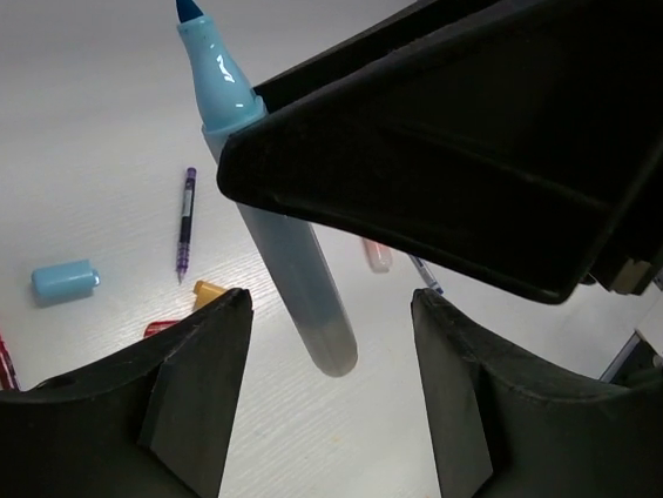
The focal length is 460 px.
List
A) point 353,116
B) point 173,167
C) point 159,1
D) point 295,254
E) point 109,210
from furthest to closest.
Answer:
point 159,1 > point 173,167 > point 109,210 > point 295,254 > point 353,116

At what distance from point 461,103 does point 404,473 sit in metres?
0.385

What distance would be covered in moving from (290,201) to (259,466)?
31.9cm

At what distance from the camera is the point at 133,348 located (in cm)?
9.7

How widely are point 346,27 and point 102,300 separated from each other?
0.536 meters

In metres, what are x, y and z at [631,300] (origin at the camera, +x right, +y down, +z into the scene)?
(0.436, 0.074, 0.645)

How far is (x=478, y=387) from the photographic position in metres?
0.074

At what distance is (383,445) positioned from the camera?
15.83 inches

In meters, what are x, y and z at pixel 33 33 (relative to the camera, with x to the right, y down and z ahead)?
(-0.301, -0.218, 0.470)

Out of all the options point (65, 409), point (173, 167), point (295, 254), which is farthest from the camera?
point (173, 167)

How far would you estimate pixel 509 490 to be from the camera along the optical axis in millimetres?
66

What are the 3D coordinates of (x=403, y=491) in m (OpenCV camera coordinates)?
(0.061, 0.207, 0.389)

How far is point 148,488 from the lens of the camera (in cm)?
7.7

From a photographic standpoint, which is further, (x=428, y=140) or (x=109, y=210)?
(x=109, y=210)

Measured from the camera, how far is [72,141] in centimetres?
42.8

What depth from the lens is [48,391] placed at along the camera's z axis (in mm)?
67

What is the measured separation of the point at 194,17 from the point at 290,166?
3.8 cm

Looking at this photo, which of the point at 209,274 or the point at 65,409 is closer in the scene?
the point at 65,409

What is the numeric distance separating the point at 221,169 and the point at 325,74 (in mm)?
39

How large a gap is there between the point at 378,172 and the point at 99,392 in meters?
0.062

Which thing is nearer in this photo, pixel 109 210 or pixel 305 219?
pixel 305 219

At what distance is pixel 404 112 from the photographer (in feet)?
0.285

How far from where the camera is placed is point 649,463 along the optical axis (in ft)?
0.121
